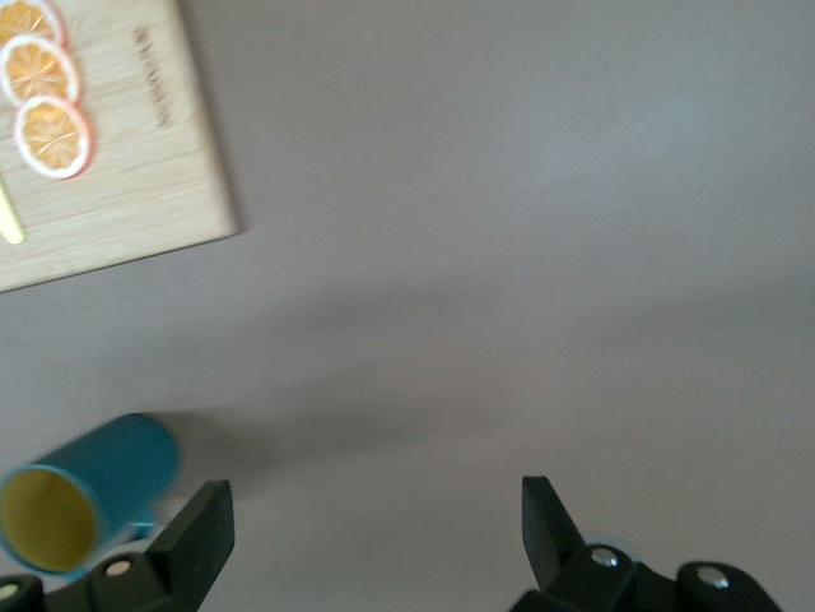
To get to the cutting board @ x=148, y=196, what vertical direction in the photo does the cup need to move in?
Up.
As seen in the picture, which way should the gripper move horizontally to make room between itself and the cutting board @ x=148, y=196?
Right.
Suppose the gripper slides to the right. Is it moving away from the cup? (yes/no)
Yes.
